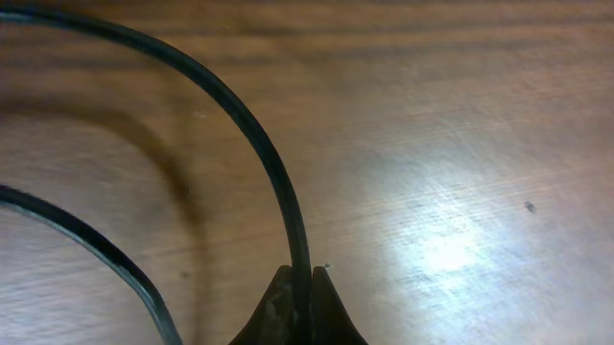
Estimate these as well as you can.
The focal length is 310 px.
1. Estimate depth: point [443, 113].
14.3cm, roughly.
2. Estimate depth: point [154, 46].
10.9cm, roughly.
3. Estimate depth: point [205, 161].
12.4cm, roughly.
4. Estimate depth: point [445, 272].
16.4cm, roughly.
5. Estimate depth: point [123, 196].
12.0cm, roughly.
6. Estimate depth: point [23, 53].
10.4cm, roughly.
